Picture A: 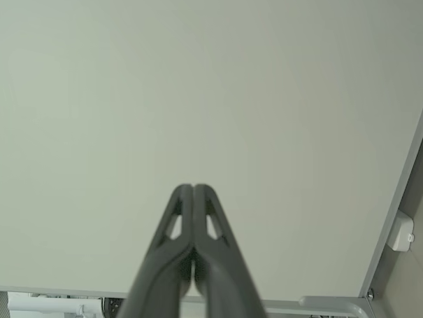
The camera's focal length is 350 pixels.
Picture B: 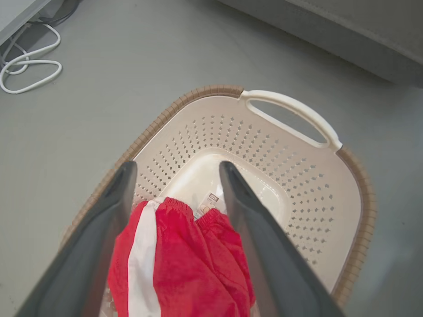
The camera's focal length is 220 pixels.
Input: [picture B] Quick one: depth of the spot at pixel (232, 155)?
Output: About 35.8 centimeters
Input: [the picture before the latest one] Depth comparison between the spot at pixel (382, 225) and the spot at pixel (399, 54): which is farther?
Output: The spot at pixel (382, 225)
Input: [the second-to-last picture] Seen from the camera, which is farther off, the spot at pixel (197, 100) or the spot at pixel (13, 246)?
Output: The spot at pixel (13, 246)
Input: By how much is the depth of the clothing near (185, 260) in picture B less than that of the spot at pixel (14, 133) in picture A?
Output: 48.8 centimeters
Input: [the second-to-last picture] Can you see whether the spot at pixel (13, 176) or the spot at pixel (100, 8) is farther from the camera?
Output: The spot at pixel (13, 176)
